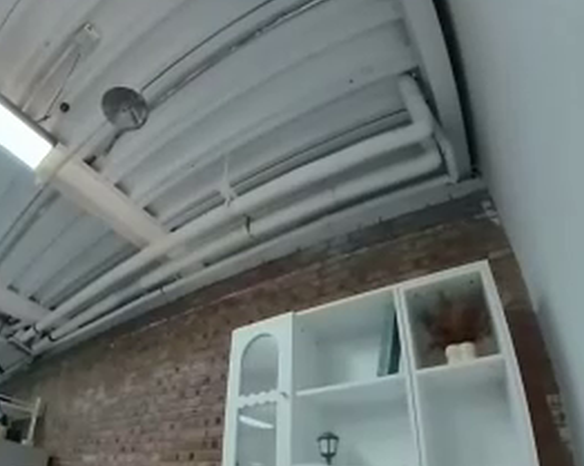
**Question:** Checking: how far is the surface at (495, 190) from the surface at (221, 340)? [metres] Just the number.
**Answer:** 1.61

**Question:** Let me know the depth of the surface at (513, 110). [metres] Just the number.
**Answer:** 0.93

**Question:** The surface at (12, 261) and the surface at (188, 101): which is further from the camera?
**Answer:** surface at (12, 261)

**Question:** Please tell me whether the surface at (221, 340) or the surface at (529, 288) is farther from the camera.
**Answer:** surface at (221, 340)

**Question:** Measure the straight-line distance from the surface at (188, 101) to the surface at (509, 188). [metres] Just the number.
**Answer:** 1.54

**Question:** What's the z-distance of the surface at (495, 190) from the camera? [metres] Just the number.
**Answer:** 1.44

